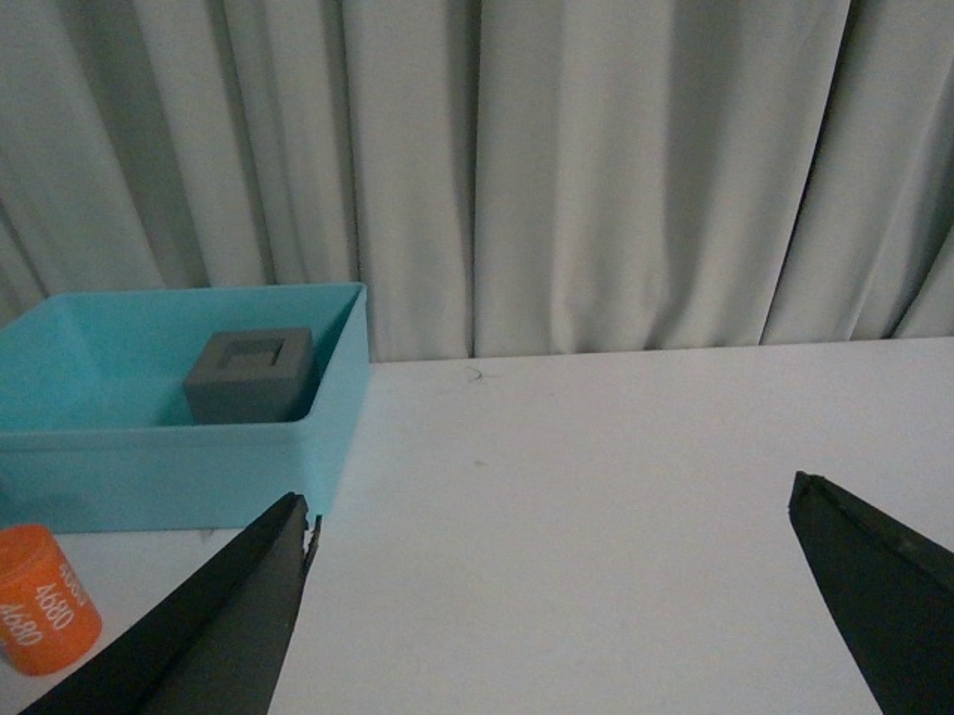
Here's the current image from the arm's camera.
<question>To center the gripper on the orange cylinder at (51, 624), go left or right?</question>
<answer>Should be left.</answer>
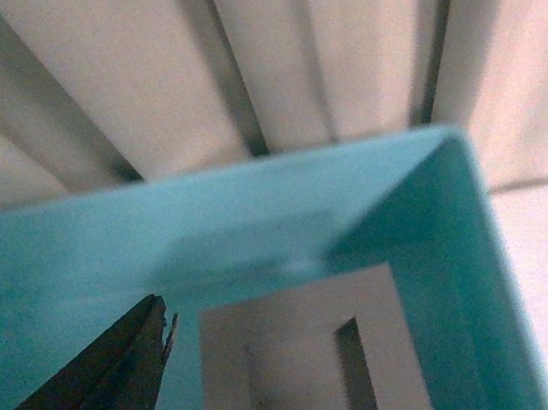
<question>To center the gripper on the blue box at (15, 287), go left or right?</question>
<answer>Should be left.</answer>
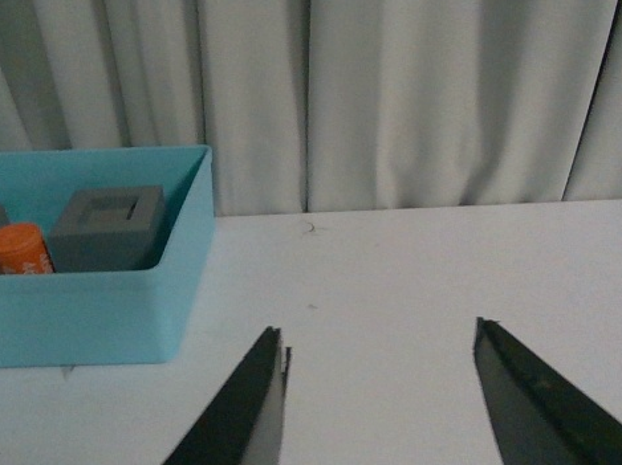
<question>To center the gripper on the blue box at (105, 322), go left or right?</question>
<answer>Should be left.</answer>
